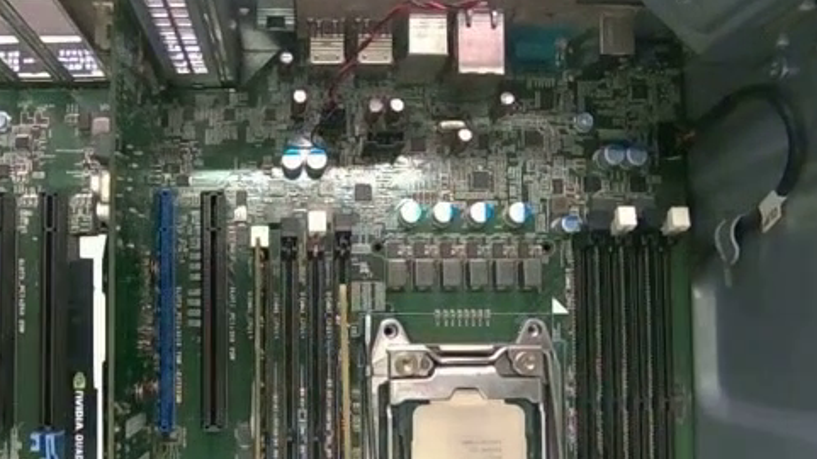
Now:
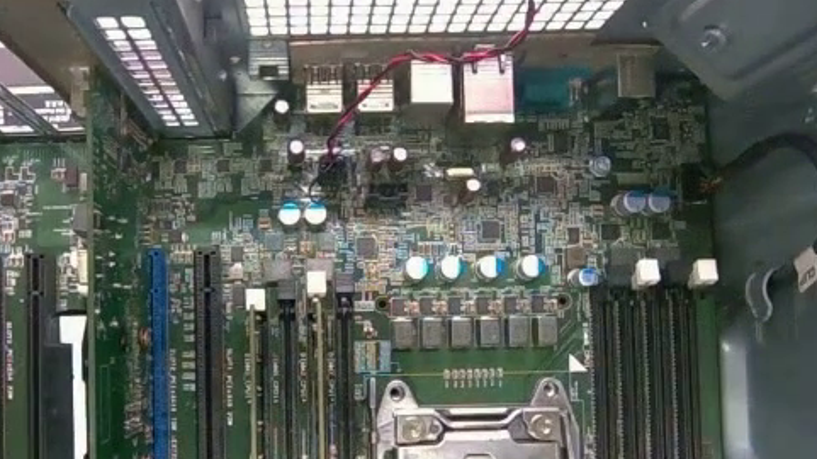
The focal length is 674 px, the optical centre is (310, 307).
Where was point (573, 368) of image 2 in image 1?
[556, 310]
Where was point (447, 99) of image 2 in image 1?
[442, 51]
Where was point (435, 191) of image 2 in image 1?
[429, 142]
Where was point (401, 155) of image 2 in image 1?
[398, 106]
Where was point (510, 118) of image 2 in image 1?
[500, 70]
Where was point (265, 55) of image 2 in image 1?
[273, 6]
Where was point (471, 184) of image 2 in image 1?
[463, 134]
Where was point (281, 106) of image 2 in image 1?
[286, 57]
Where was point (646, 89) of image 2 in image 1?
[626, 47]
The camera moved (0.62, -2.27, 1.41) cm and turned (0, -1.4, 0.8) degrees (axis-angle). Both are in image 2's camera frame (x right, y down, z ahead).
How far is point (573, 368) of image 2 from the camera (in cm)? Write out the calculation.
Match in image 1: (556, 310)
Lens distortion: small
With the camera's turn undone = (556, 310) rotated by (0, 1.4, -0.8) degrees = (575, 306)
Shift in y = 306 - 368 = -62 px
Pixels from centre = 306 - 307 = -1 px
Depth = (focal length × move down - pixels from centre × move ahead) / shift = (674 × (-2.27) - (-1) × 1.41) / (-62) = (-1529.98 - (-1.41)) / (-62) = -1528.57 / (-62) = 24.7 cm
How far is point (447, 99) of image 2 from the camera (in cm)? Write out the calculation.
Match in image 1: (442, 51)
Lens distortion: small
With the camera's turn undone = (442, 51) rotated by (0, 1.4, -0.8) degrees = (456, 48)
Shift in y = 48 - 99 = -51 px
Pixels from centre = 48 - 307 = -259 px
Depth = (focal length × move down - pixels from centre × move ahead) / shift = (674 × (-2.27) - (-259) × 1.41) / (-51) = (-1529.98 - (-365.19)) / (-51) = -1164.79 / (-51) = 22.8 cm
